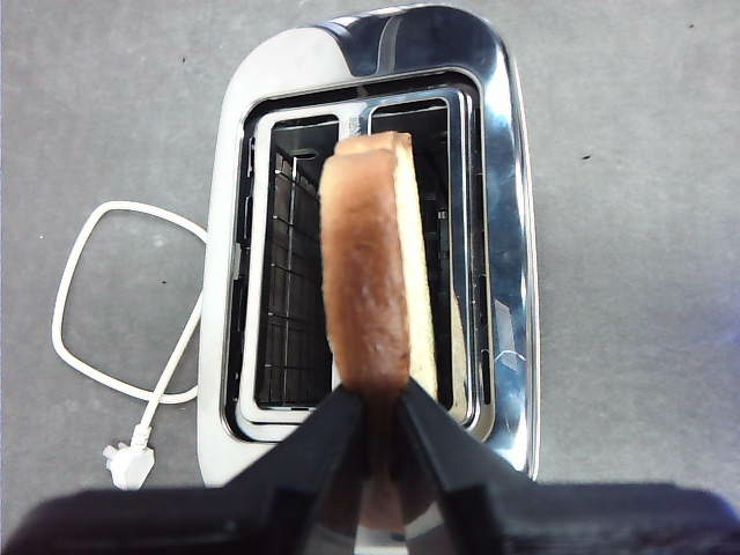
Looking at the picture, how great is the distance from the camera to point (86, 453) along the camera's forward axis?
1.579 ft

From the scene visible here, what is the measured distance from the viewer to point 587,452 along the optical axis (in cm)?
36.3

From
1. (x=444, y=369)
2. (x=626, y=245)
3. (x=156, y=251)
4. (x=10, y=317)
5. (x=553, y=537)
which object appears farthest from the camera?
(x=10, y=317)

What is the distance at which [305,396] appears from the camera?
290 mm

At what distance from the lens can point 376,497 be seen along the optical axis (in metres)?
0.118

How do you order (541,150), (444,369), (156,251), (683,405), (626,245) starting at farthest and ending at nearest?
(156,251)
(541,150)
(626,245)
(683,405)
(444,369)

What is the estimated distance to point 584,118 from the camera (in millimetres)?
407

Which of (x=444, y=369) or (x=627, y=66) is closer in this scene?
(x=444, y=369)

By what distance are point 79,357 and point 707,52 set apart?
0.595 metres

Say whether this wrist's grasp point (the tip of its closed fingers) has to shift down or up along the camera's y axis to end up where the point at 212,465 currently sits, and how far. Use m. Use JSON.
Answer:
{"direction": "down", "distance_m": 0.060}

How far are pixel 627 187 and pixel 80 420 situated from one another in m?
0.511

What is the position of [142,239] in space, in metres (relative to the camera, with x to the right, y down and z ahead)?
(-0.228, -0.037, 0.509)

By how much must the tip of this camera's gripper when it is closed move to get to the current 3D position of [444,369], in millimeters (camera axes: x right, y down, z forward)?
(28, 12, 89)

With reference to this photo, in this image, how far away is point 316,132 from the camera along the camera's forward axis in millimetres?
275

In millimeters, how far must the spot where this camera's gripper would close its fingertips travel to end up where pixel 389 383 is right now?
24

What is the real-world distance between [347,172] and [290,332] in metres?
0.181

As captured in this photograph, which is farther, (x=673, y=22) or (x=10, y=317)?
(x=10, y=317)

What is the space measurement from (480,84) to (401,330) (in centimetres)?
16.8

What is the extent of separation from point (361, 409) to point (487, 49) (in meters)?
0.195

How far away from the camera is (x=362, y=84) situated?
0.262 meters

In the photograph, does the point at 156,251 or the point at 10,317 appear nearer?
the point at 156,251

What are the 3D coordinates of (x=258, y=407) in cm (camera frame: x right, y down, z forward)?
(-5.6, 6.0, 24.5)

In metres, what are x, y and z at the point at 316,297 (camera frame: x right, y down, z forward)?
(-0.037, 0.012, 0.314)

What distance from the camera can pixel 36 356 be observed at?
1.706 feet

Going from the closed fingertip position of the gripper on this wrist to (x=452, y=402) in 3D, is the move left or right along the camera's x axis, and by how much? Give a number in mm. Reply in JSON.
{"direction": "right", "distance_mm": 31}

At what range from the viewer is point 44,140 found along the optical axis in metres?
0.574

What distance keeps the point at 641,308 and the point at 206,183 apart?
0.388m
